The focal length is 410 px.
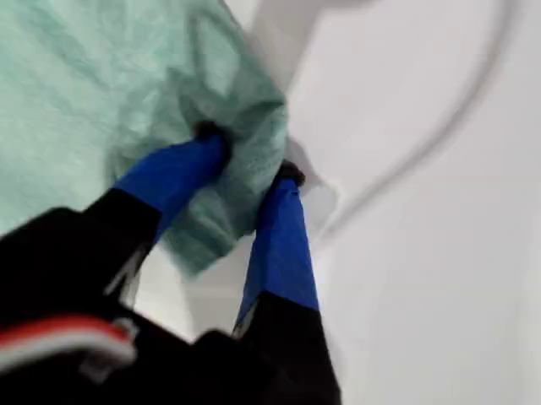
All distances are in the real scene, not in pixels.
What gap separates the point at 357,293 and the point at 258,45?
123 millimetres

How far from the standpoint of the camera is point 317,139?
169 mm

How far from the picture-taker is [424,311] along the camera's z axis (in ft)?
0.65

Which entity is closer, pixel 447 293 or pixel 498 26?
pixel 498 26

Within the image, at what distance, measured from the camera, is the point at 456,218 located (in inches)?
6.74

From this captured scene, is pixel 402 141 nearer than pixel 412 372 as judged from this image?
Yes

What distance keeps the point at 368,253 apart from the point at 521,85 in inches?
3.50

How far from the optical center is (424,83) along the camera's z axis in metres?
0.15

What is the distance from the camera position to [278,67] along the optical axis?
159 mm

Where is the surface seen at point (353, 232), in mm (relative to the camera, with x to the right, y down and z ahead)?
(39, 13, 187)

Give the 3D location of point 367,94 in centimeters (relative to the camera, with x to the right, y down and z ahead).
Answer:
(3.7, -4.0, 15.6)

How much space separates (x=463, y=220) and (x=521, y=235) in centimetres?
2.3

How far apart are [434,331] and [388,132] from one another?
0.346 feet

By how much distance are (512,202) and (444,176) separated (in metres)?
0.03

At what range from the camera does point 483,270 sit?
0.18 m

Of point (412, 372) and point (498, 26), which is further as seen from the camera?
point (412, 372)

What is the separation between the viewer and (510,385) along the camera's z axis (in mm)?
209

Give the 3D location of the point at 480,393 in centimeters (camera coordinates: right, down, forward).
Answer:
(11.0, 9.9, 21.6)

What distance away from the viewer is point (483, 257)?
178 millimetres

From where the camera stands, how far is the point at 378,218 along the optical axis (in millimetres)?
180

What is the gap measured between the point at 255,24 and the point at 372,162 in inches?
2.74
